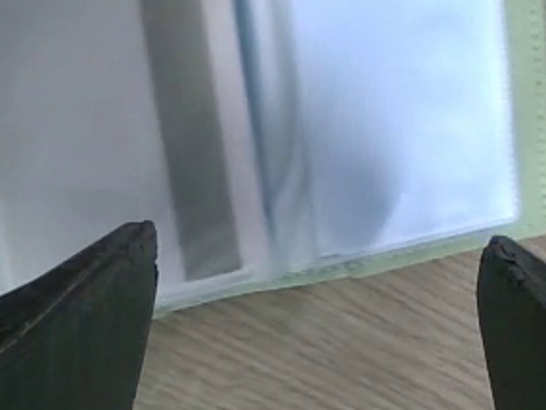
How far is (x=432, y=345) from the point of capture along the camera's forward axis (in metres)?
0.202

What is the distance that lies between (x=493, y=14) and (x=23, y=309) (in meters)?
0.138

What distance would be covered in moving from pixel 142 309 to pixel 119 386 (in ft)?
0.062

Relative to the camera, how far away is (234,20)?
166 mm

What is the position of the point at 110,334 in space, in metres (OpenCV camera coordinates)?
(-0.026, 0.021, 0.124)

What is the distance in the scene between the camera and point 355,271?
0.190m

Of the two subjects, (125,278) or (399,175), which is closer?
(125,278)

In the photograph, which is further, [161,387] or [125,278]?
[161,387]

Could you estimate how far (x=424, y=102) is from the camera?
0.185m

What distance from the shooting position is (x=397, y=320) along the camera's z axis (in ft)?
0.647

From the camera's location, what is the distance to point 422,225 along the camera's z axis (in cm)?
19.2

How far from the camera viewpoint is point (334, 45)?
17.4 cm

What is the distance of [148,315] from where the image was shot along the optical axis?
0.489 ft

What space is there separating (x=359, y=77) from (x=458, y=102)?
0.097 ft

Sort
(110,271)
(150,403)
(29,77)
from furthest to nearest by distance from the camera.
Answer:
1. (150,403)
2. (29,77)
3. (110,271)

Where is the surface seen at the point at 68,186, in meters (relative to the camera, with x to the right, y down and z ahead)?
(-0.044, -0.004, 0.164)

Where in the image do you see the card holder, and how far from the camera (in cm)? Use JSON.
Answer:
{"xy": [525, 27], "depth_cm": 19.1}

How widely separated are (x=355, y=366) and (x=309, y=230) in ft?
0.133
